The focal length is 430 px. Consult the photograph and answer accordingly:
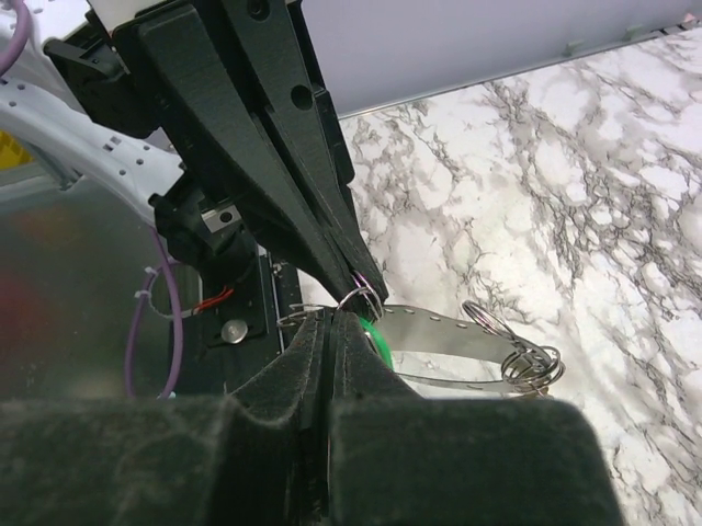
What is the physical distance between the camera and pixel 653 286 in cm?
43.8

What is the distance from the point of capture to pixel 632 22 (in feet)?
2.298

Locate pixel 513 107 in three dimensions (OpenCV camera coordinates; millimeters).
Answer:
(231, -229, 619)

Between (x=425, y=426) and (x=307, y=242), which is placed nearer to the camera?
(x=425, y=426)

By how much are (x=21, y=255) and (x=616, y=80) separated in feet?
2.919

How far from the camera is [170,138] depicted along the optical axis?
0.175 metres

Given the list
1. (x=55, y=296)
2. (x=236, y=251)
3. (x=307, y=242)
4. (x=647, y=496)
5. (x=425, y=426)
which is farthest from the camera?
(x=55, y=296)

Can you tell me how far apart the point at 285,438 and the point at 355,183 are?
55.1 cm

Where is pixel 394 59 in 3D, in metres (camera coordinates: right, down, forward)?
(0.062, -0.321, 0.664)

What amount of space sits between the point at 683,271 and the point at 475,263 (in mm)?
211

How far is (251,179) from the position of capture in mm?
154

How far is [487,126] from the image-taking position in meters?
0.605

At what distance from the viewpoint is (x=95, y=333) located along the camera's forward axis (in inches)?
19.86

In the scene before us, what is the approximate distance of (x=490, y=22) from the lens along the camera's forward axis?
2.130 feet

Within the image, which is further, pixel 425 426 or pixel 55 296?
pixel 55 296

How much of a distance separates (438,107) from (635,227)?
317mm

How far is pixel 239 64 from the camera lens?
154 mm
